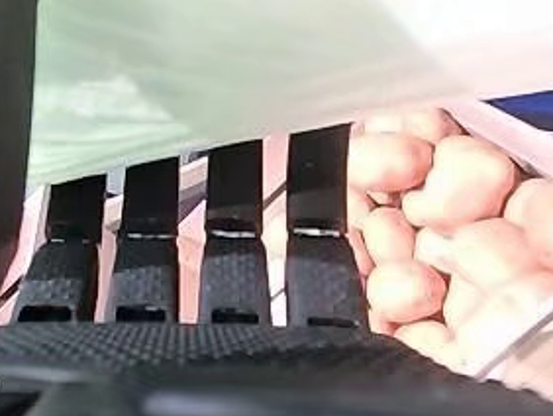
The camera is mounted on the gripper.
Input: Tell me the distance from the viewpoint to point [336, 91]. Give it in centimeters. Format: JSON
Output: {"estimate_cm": 11.5}
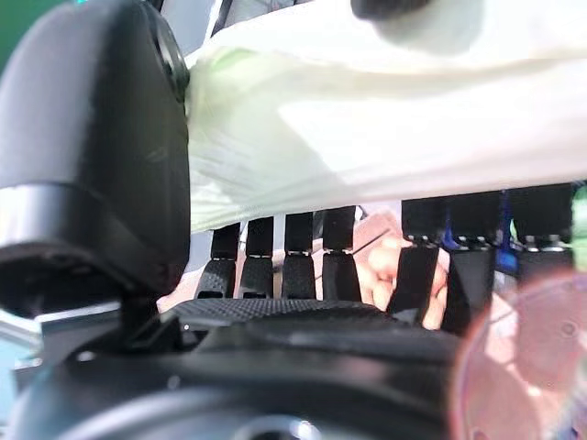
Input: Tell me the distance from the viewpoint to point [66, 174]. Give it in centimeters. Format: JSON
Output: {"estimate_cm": 4.3}
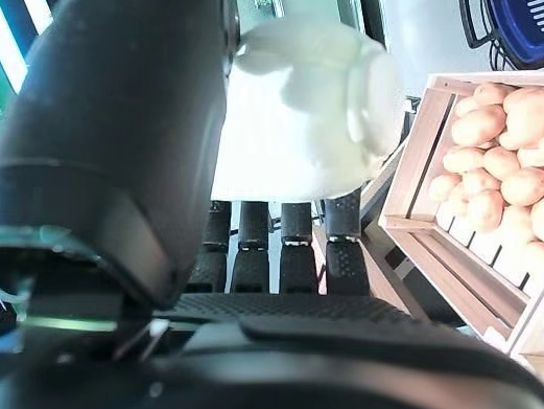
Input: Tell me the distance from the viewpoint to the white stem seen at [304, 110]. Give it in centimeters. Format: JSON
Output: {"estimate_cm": 10.4}
